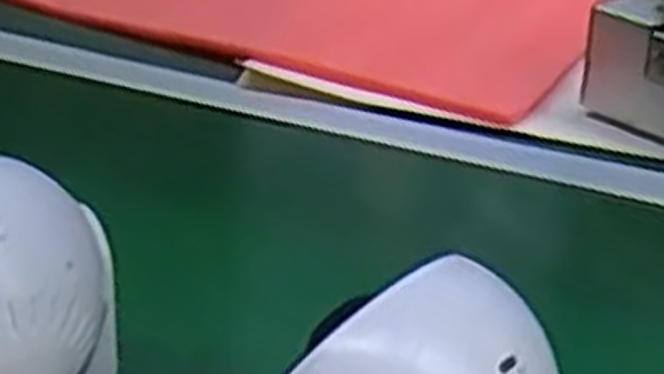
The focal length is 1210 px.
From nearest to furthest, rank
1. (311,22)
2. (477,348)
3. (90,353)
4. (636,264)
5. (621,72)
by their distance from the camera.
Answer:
(477,348) < (90,353) < (621,72) < (311,22) < (636,264)

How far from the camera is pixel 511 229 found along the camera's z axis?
131.5 centimetres

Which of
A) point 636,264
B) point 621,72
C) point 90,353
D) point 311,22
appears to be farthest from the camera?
point 636,264

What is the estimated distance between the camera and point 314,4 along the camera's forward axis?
1113 millimetres

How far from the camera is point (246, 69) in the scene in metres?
0.860

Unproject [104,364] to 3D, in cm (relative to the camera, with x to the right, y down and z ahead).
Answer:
(-9.6, 7.5, 51.3)

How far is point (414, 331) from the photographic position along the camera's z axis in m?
0.391

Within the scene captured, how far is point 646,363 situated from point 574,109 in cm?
50.5

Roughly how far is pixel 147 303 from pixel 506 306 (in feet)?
3.088

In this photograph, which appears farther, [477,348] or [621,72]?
[621,72]

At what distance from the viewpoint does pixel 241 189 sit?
1.315 meters

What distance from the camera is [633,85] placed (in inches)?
31.54

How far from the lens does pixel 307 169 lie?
131.8 cm

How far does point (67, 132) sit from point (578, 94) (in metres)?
0.608

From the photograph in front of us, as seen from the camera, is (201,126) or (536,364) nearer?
(536,364)

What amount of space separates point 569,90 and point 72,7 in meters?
0.427

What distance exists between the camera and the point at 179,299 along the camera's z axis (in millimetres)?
1325

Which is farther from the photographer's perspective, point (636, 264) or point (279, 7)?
point (636, 264)

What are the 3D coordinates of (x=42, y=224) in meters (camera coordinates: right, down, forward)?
(-0.108, 0.014, 0.448)

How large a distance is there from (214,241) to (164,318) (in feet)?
0.327

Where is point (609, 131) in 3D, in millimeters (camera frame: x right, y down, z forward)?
(186, -38, 813)

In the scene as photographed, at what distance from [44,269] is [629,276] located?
35.98 inches

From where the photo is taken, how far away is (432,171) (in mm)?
1315
